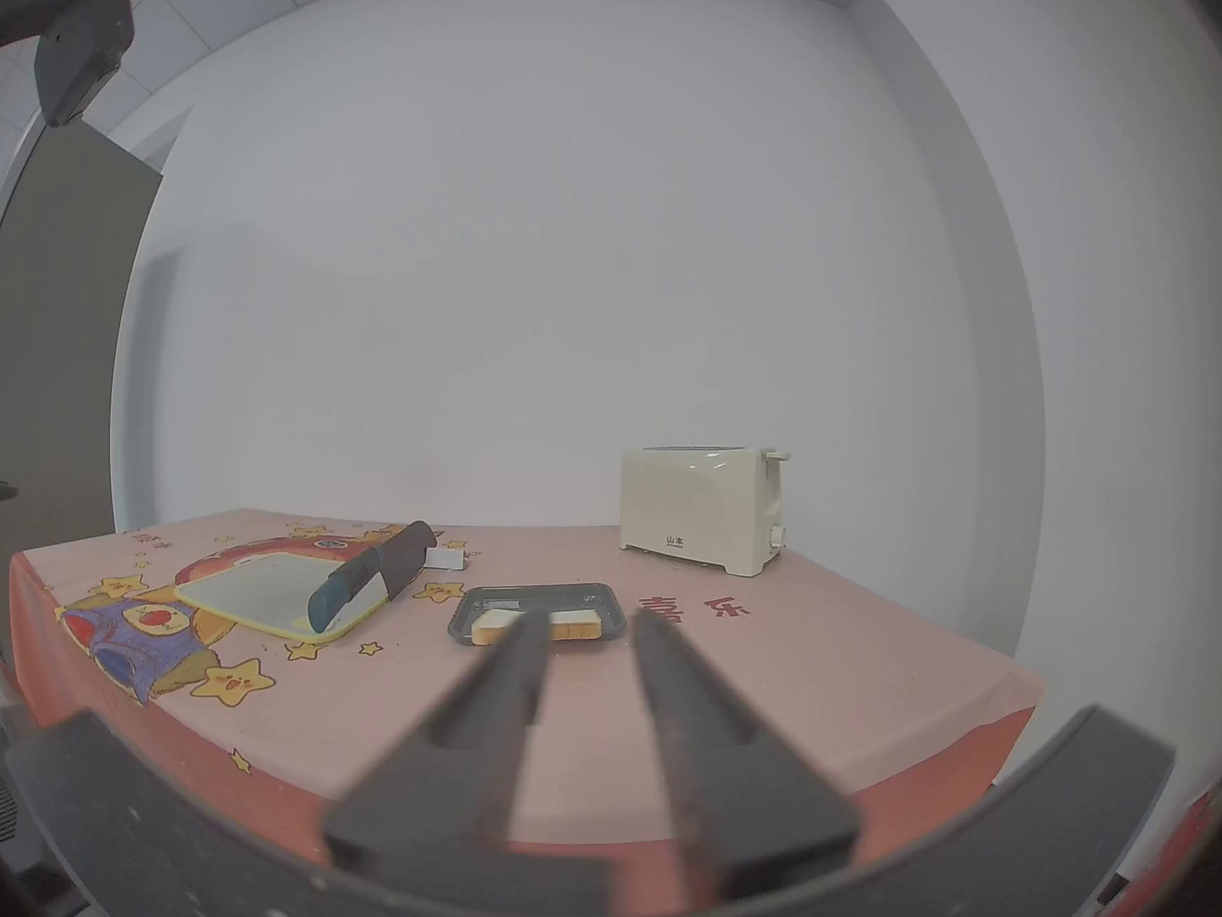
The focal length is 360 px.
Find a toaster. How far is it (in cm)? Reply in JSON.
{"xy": [702, 507], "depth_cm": 46.2}
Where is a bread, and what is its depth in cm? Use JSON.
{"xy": [577, 627], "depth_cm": 25.4}
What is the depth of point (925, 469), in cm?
73.7
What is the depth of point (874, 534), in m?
0.730
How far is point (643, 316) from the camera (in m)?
0.737
